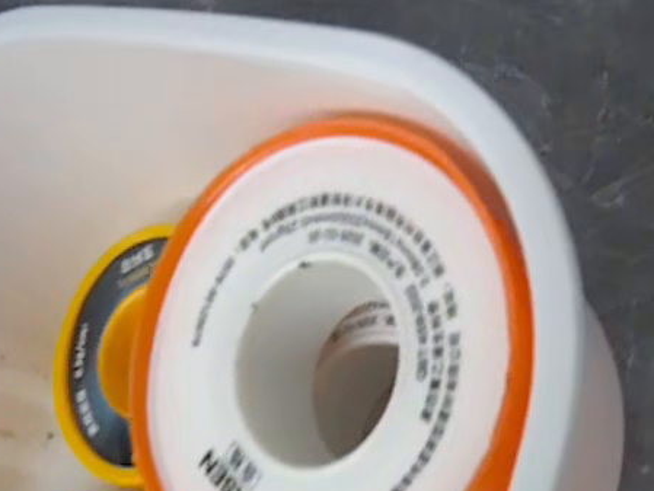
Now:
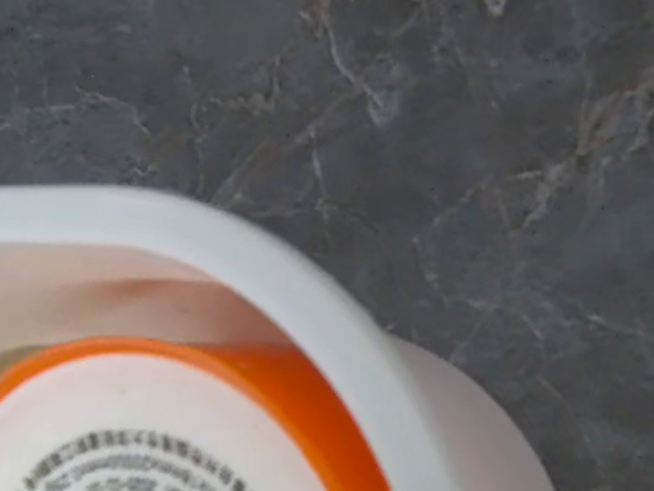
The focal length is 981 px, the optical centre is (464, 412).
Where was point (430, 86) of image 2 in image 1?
out of view
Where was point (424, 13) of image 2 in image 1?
out of view
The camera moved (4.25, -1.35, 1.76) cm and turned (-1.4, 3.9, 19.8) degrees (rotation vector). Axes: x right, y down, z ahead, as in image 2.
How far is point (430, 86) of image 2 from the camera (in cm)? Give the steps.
Match in image 1: out of view, so can't triangulate
Depth ~ 16.1 cm
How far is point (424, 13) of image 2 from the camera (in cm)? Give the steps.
Match in image 1: out of view, so can't triangulate
Depth ~ 16.1 cm
